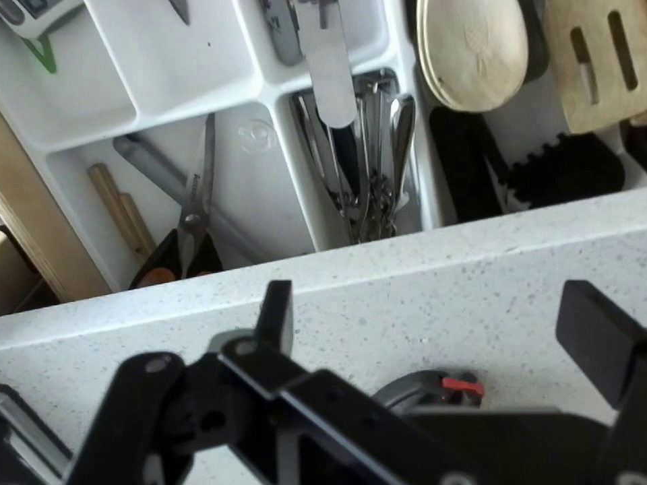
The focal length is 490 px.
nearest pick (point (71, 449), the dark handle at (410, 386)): the dark handle at (410, 386)
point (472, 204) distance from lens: 39.6 centimeters
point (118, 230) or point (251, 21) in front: point (251, 21)
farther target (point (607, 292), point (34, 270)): point (34, 270)
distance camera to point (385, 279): 28.3 centimeters
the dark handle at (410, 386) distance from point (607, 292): 12.9 centimeters
